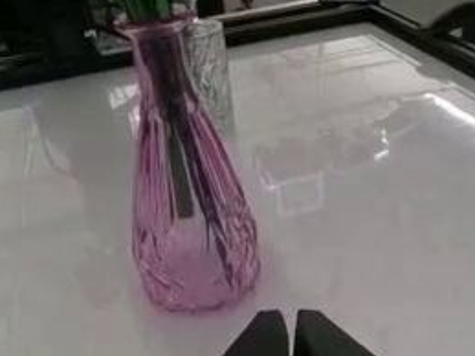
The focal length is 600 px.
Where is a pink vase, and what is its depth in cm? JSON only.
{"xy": [197, 255], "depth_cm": 30.7}
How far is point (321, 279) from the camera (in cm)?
32.1
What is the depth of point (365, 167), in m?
0.420
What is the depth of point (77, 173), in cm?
47.2
